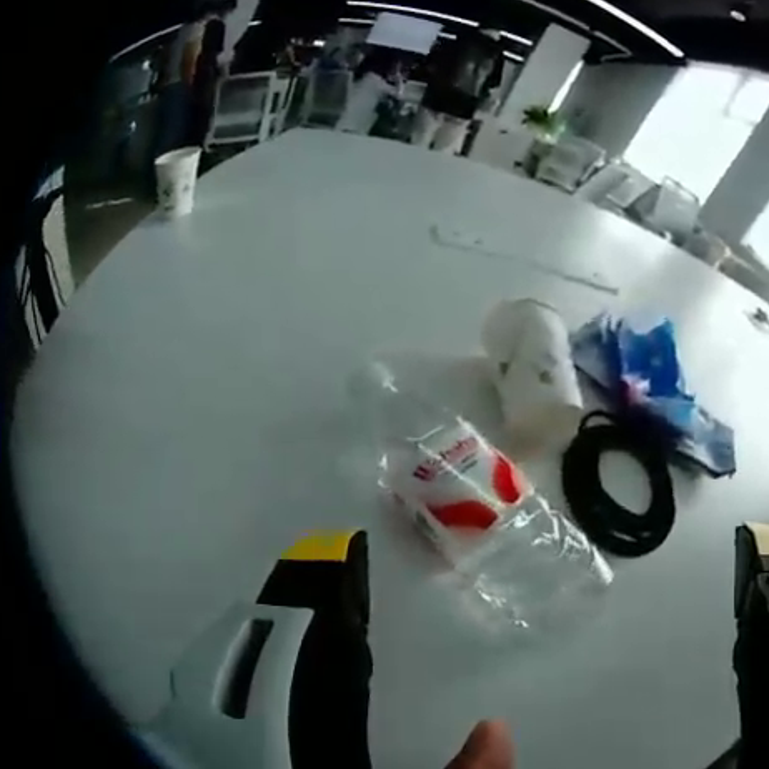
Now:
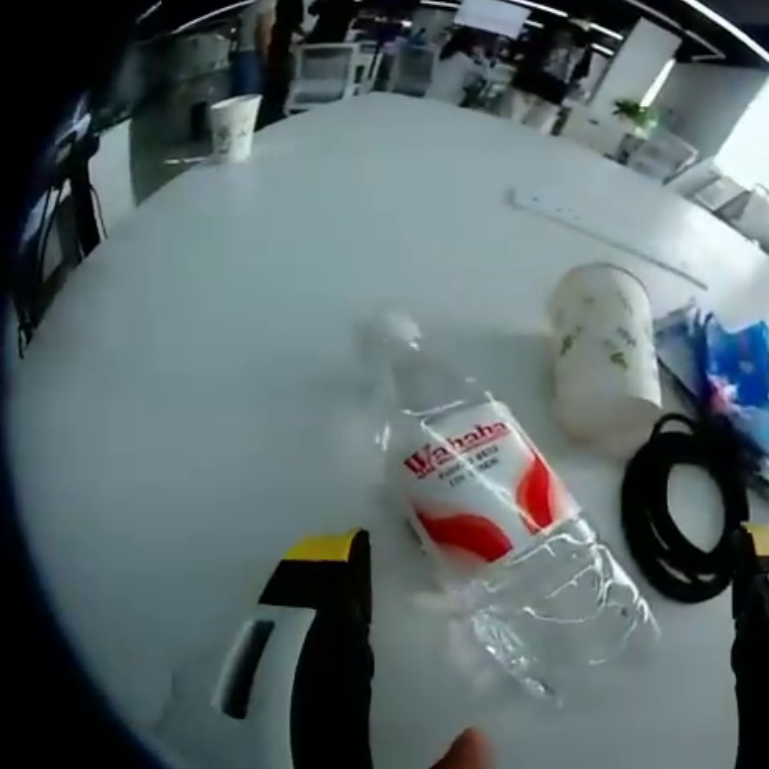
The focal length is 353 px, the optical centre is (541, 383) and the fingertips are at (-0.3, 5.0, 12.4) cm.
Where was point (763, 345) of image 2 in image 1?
[668, 341]
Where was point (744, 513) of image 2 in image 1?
[668, 484]
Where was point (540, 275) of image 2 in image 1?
[469, 304]
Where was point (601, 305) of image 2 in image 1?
[528, 336]
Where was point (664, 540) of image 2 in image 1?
[604, 509]
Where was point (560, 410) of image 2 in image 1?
[506, 420]
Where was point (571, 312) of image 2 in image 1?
[503, 342]
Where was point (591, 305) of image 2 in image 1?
[520, 337]
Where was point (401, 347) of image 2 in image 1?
[384, 391]
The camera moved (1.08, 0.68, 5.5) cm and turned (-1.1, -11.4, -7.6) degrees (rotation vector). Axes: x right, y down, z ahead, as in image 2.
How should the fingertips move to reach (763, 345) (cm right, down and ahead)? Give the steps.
Match in image 1: (668, 341)
Lens distortion: too large to triangulate
Depth ≈ 27.5 cm
Right of the camera ≈ 20.2 cm
Down from the camera ≈ -3.5 cm
Offset = (right, down, depth) - fingertips = (20.2, -3.5, 27.5) - (-0.3, 5.0, 12.4) = (20.5, -8.5, 15.1) cm
Between the fingers? no
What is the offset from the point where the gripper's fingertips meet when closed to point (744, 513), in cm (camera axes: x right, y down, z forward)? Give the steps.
Match in image 1: (668, 484)
Lens distortion: too large to triangulate
Depth ≈ 20.0 cm
Right of the camera ≈ 13.9 cm
Down from the camera ≈ 8.9 cm
Offset = (right, down, depth) - fingertips = (13.9, 8.9, 20.0) - (-0.3, 5.0, 12.4) = (14.2, 3.9, 7.6) cm
Between the fingers? no
